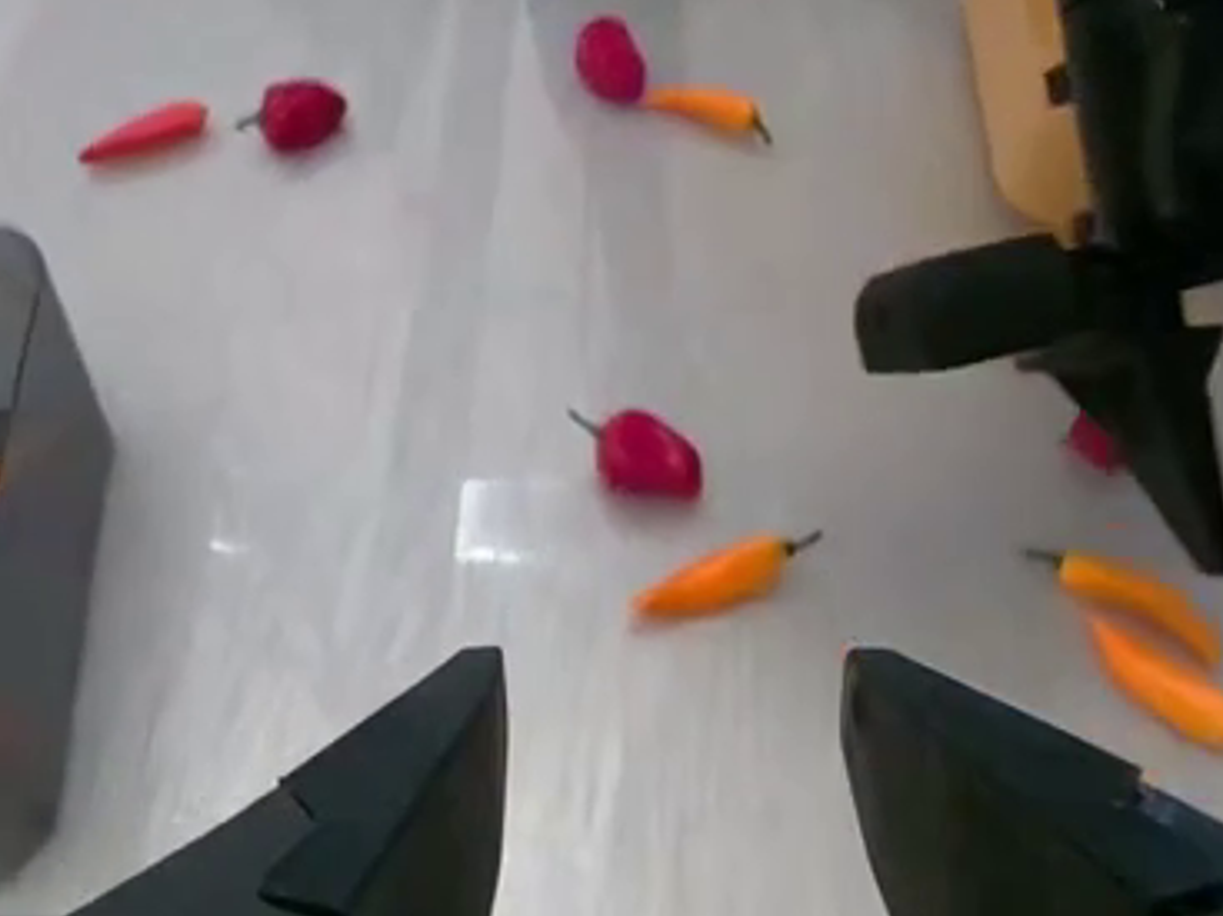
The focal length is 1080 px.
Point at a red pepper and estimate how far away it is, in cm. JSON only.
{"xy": [301, 104], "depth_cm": 46.8}
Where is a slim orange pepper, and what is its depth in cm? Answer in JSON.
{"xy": [731, 577], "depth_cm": 35.2}
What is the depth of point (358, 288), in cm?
43.4
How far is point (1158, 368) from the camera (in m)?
0.270
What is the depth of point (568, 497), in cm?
38.1
